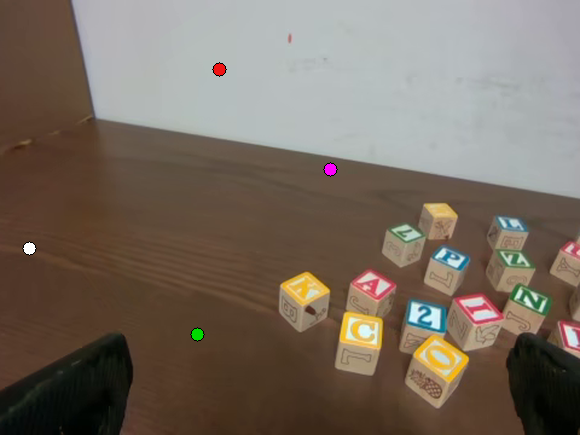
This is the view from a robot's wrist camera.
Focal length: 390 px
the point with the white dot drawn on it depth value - 391 mm
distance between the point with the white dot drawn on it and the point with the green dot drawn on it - 205 mm
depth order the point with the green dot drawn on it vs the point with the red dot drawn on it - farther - The point with the red dot drawn on it
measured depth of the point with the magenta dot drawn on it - 585 mm
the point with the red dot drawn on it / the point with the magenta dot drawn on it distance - 231 mm
